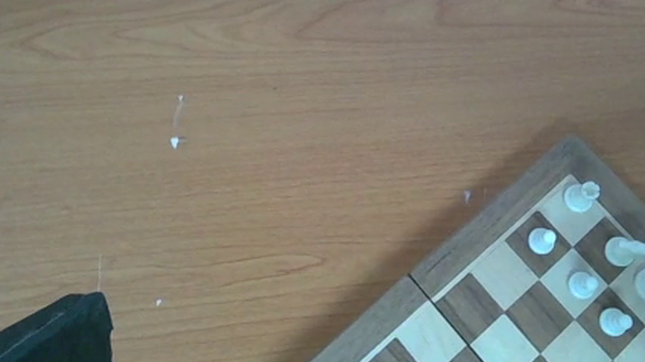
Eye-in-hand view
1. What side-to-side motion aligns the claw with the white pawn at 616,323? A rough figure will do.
Right 14 cm
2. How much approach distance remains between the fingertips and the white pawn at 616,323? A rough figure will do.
19 cm
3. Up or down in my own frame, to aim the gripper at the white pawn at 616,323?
Down
